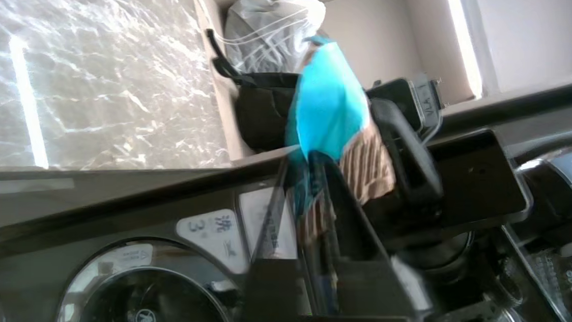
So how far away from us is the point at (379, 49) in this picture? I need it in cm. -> The z-distance from the camera to the point at (379, 49) is 106.6 cm.
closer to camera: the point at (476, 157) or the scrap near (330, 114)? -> Of the scrap near (330, 114) and the point at (476, 157), the one nearer the lens is the scrap near (330, 114).
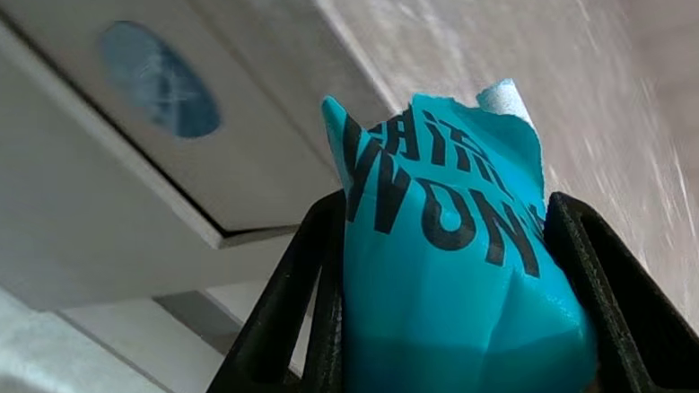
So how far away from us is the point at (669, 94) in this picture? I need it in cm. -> The z-distance from the camera to the point at (669, 94) is 76.1 cm.
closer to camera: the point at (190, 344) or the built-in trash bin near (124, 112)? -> Of the built-in trash bin near (124, 112) and the point at (190, 344), the one nearer the lens is the built-in trash bin near (124, 112).
